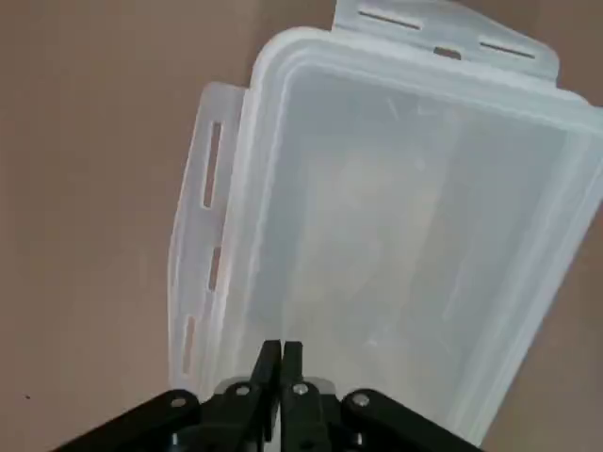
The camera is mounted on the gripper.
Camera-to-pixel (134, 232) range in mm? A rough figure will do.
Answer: Roughly 280 mm
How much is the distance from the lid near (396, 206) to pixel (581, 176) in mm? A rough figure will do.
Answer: Roughly 124 mm
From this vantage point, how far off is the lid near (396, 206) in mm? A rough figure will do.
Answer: Roughly 279 mm
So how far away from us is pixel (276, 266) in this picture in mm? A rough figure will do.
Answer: Roughly 284 mm
